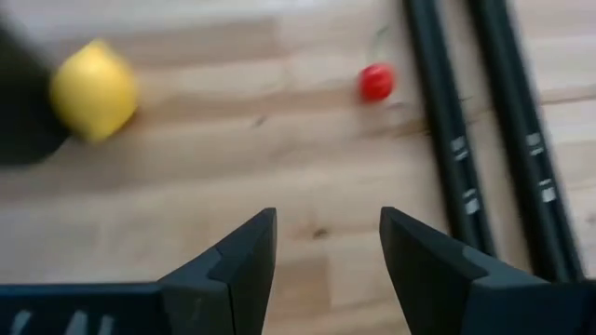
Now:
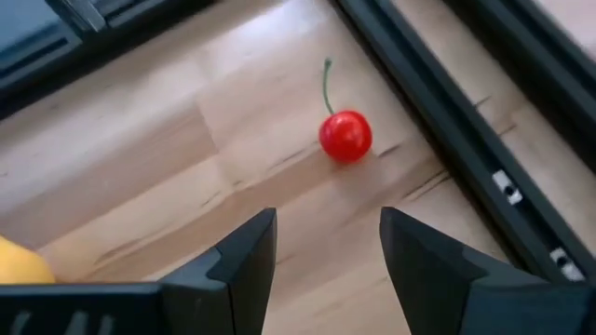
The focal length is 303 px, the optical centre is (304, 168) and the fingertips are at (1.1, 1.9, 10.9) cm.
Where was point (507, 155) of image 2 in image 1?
[467, 137]
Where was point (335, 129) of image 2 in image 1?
[371, 76]
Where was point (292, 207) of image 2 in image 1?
[322, 117]
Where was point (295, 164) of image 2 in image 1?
[334, 88]
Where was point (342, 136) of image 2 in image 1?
[374, 82]
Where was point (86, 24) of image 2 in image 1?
out of view
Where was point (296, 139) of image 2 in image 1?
[341, 71]
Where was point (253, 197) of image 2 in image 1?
[297, 100]
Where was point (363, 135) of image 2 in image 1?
[388, 86]
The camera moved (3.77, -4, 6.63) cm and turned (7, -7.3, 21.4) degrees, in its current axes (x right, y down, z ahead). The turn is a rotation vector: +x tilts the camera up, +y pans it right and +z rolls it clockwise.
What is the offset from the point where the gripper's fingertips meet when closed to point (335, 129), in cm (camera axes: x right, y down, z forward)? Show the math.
In image 1: (371, 76)
Lens distortion: small
Corrected for the turn = (371, 76) rotated by (-7, 7.3, -21.4) degrees = (377, 87)
Shift in x = 377 − 335 = 42 px
Pixels from centre = 377 − 304 = 73 px
Depth = (focal length × move right − pixels from centre × move ahead) ÷ shift = (303 × 3.77 − 73 × 6.63) ÷ 42 = (1142.31 − 483.99) ÷ 42 = 658.32 ÷ 42 = 15.7 cm
Right of the camera = (x − centre x) × depth ÷ focal length = (335 − 304) × 15.7 ÷ 303 = 1.6 cm
Down from the camera = (y − centre y) × depth ÷ focal length = (129 − 168) × 15.7 ÷ 303 = -2.0 cm
Offset = (right, down, depth) − fingertips = (1.6, -2.0, 15.7) − (1.1, 1.9, 10.9) = (0.5, -3.9, 4.8) cm
Between the fingers? no
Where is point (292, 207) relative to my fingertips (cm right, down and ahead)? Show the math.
In image 1: (322, 117)
Lens distortion: small
Corrected for the turn = (322, 117) rotated by (-7, 7.3, -21.4) degrees = (347, 143)
Shift in y = 143 − 207 = -64 px
Pixels from centre = 143 − 168 = -25 px
Depth = (focal length × move down − pixels from centre × move ahead) ÷ shift = (303 × (-4) − (-25) × 6.63) ÷ (-64) = (-1212 − (-165.75)) ÷ (-64) = -1046.25 ÷ (-64) = 16.3 cm
Right of the camera = (x − centre x) × depth ÷ focal length = (292 − 304) × 16.3 ÷ 303 = -0.6 cm
Down from the camera = (y − centre y) × depth ÷ focal length = (207 − 168) × 16.3 ÷ 303 = 2.1 cm
Offset = (right, down, depth) − fingertips = (-0.6, 2.1, 16.3) − (1.1, 1.9, 10.9) = (-1.7, 0.2, 5.4) cm
Between the fingers? no
